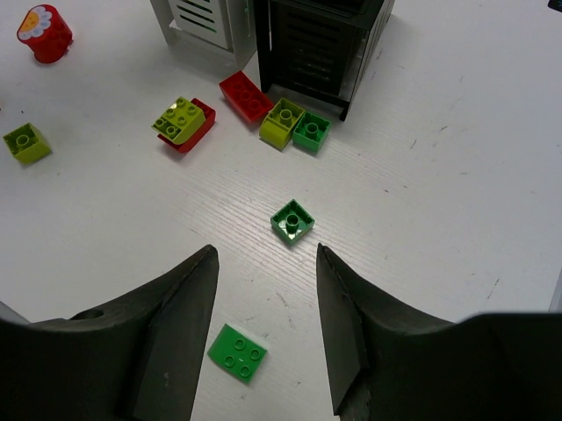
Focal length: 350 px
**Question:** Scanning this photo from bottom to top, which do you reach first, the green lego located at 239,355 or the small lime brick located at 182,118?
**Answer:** The green lego.

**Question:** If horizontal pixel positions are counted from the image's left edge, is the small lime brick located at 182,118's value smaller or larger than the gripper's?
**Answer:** Smaller.

